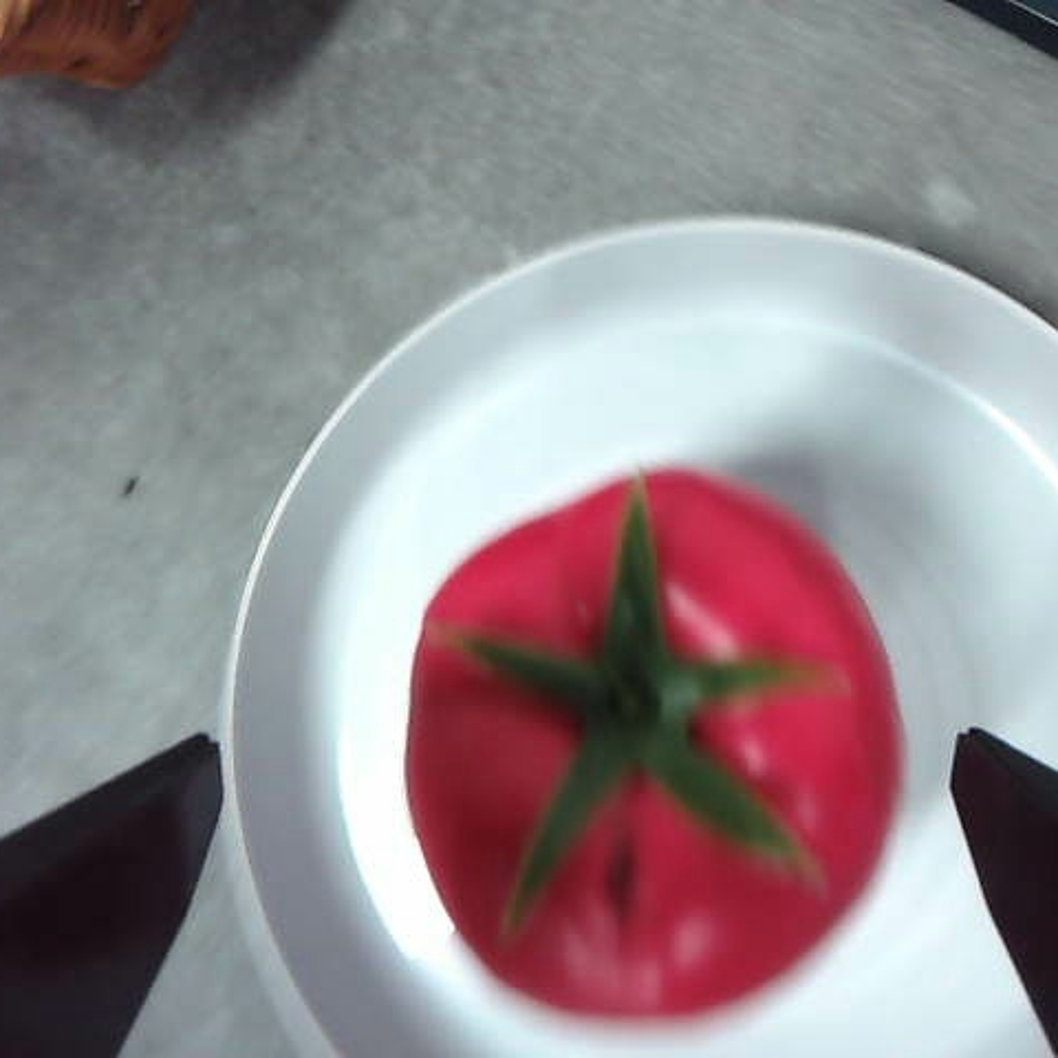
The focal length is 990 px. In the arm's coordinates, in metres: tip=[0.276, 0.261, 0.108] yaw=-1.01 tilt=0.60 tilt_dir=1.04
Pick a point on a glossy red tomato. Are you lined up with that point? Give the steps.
Glossy red tomato: pixel (653, 732)
Spot straight below the gripper: (617, 758)
Gap right in the picture ≈ 0.004 m
Gap up in the picture ≈ 0.003 m
Picture right, in the arm's axes = (cos(yaw), sin(yaw)) = (cos(-1.01), sin(-1.01)) = (0.532, -0.847)
Picture up, in the arm's axes = (-sin(yaw), cos(yaw)) = (0.847, 0.532)
Move = gap right · picture right + gap up · picture up = 0.004 · (0.532, -0.847) + 0.003 · (0.847, 0.532) = (0.005, -0.002) m
Target = tip + move = (0.276, 0.261) + (0.005, -0.002) = (0.281, 0.259) m
Length of the move = √(0.005² + (-0.002)²) = 0.005 m
Lined up (within 0.02 m)? 0.005 < 0.02, so yes
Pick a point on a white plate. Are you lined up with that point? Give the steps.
White plate: pixel (415, 441)
Spot straight below the gripper: (617, 758)
Gap right in the picture ≈ -0.058 m
Gap up in the picture ≈ 0.059 m
Picture right, in the arm's axes = (cos(yaw), sin(yaw)) = (cos(-1.01), sin(-1.01)) = (0.532, -0.847)
Picture up, in the arm's axes = (-sin(yaw), cos(yaw)) = (0.847, 0.532)
Move = gap right · picture right + gap up · picture up = -0.058 · (0.532, -0.847) + 0.059 · (0.847, 0.532) = (0.019, 0.081) m
Target = tip + move = (0.276, 0.261) + (0.019, 0.081) = (0.295, 0.342) m
Length of the move = √(0.019² + 0.081²) = 0.083 m
Lined up (within 0.02 m)? 0.083 ≥ 0.02, so no
